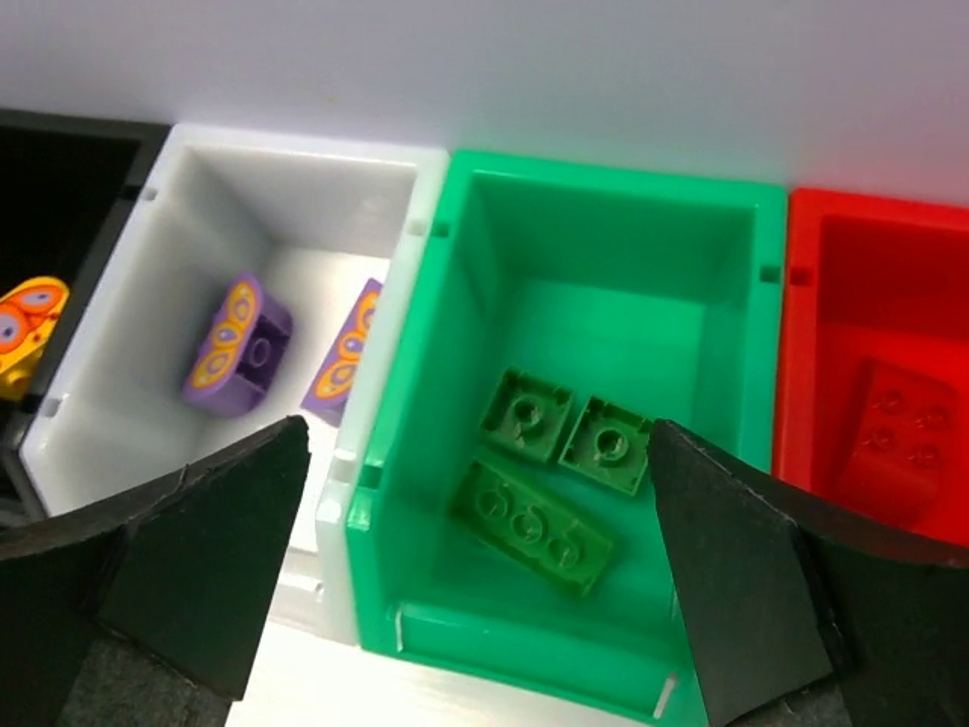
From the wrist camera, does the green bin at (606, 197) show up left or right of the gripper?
Right.
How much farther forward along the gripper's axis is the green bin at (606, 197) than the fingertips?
102 millimetres.
